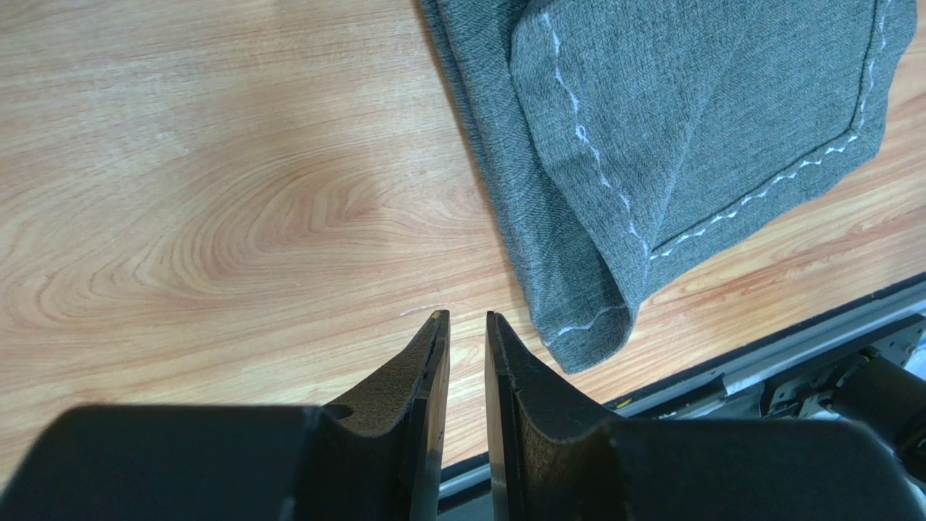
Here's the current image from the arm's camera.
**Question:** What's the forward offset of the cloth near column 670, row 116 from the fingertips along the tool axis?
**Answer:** 10.9 centimeters

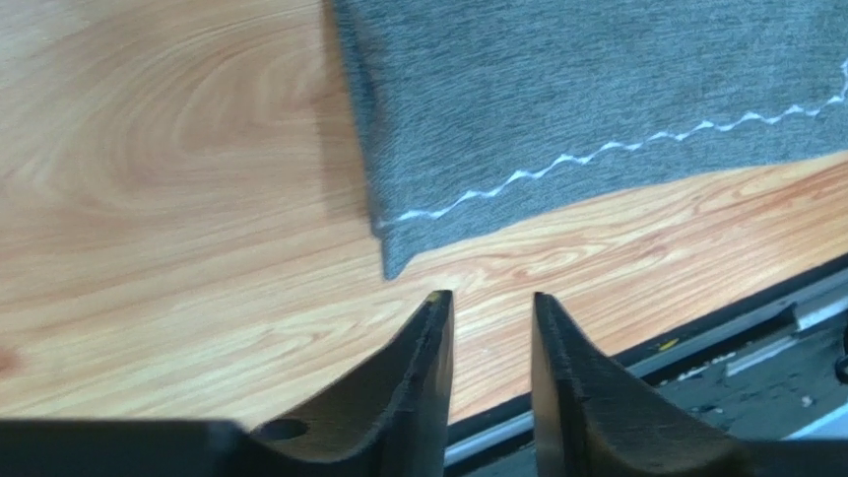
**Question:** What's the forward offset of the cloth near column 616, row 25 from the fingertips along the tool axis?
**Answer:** 12.6 centimeters

